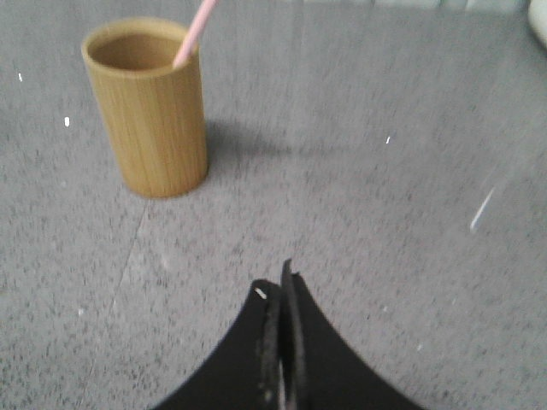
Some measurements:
Distance from the fingertips to the bamboo holder at pixel (150, 102): 0.22 m.
